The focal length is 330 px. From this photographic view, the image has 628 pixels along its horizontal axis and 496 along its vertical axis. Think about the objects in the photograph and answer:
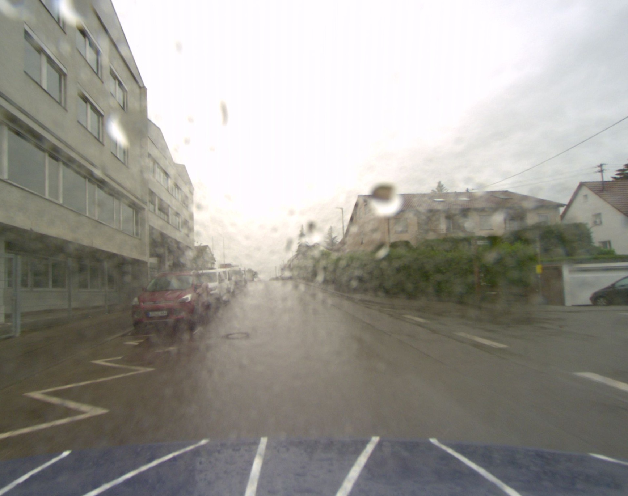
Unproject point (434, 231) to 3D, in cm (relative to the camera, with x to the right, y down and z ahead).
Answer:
(1041, -135, 3175)

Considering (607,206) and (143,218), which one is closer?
(143,218)

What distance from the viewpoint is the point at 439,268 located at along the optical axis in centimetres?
1552

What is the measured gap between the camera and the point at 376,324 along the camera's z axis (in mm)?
10108

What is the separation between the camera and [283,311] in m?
13.2

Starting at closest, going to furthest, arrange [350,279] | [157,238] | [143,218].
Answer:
[143,218]
[350,279]
[157,238]

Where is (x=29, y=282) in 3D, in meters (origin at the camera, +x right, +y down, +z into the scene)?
(-7.60, 0.90, 7.70)

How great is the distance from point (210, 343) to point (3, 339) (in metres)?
5.15

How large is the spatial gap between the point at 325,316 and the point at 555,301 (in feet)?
46.7

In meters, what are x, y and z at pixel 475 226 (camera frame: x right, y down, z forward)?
(13.45, -1.72, 31.03)

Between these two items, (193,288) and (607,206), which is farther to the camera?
(607,206)

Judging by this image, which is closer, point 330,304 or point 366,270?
point 330,304

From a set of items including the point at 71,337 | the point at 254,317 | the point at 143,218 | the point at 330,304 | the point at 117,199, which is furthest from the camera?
the point at 143,218

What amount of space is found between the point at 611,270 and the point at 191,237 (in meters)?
39.9

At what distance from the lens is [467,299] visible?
1489 centimetres

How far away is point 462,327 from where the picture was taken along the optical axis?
48.9 ft

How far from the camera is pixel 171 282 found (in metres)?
9.93

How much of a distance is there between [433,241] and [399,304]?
1173 cm

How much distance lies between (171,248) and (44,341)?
125ft

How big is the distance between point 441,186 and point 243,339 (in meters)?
58.7

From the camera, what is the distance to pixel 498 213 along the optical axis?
104ft

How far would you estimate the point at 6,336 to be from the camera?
22.4 feet

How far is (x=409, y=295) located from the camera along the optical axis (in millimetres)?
16555
